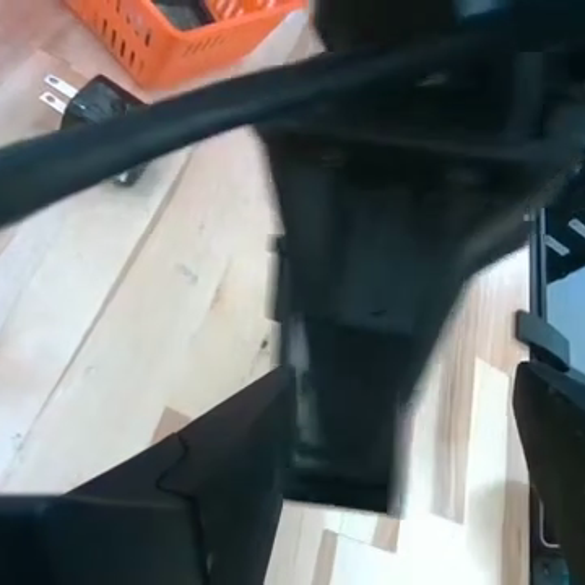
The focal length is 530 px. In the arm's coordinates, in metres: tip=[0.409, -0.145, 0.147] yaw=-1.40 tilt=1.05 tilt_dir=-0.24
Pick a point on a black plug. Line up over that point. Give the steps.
Black plug: at (86, 104)
Going straight down, the gripper lands at: (403, 394)
Offset right in the picture ≈ -0.084 m
Offset up in the picture ≈ 0.158 m
Picture right, in the arm's axes = (cos(yaw), sin(yaw)) = (cos(-1.40), sin(-1.40)) = (0.170, -0.985)
Picture up, in the arm's axes = (-sin(yaw), cos(yaw)) = (0.985, 0.170)
Move = offset right × picture right + offset up × picture up = -0.084 × (0.170, -0.985) + 0.158 × (0.985, 0.170) = (0.141, 0.110) m
New position = tip + move = (0.409, -0.145) + (0.141, 0.110) = (0.550, -0.035) m
Length of the move = √(0.141² + 0.110²) = 0.179 m
Already lined up (within 0.02 m)? 0.179 ≥ 0.02, so no
